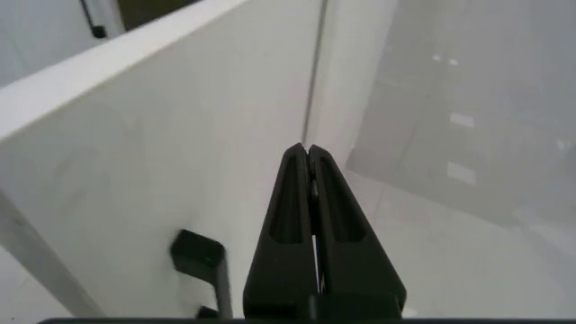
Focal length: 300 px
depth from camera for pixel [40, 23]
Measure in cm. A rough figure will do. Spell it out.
sixty-eight centimetres
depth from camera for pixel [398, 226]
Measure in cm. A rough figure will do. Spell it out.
ninety-six centimetres
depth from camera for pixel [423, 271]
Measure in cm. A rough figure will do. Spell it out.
eighty-five centimetres
